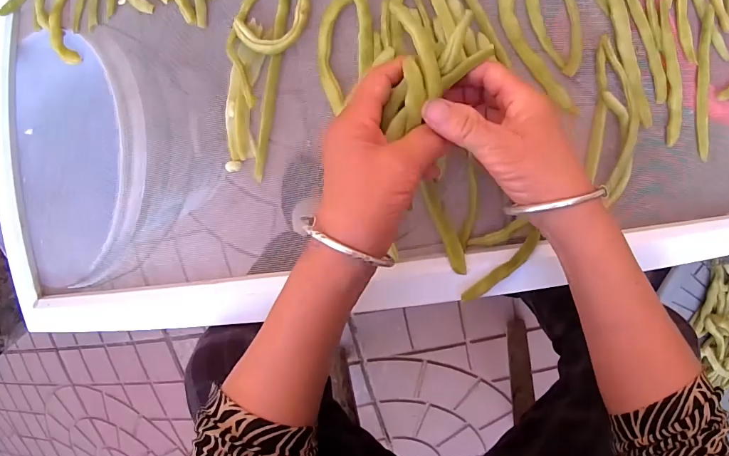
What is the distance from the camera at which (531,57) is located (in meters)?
0.33

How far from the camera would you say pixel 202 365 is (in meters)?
0.33

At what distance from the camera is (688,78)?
0.31m

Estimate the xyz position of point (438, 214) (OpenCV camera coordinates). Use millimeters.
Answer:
(59, -10, 349)

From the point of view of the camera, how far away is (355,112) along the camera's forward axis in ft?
0.83

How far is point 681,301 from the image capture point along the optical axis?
0.48 m

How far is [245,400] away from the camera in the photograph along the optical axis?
0.26 metres

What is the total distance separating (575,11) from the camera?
1.029ft

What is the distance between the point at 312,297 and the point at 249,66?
21.3cm

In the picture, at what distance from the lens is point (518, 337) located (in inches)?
28.98

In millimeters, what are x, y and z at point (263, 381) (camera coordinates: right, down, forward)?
(-66, 93, 258)

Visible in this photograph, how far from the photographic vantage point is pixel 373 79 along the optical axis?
0.852ft

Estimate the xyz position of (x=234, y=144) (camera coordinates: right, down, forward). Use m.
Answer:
(-0.113, -0.069, 0.360)

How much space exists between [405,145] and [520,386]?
546mm
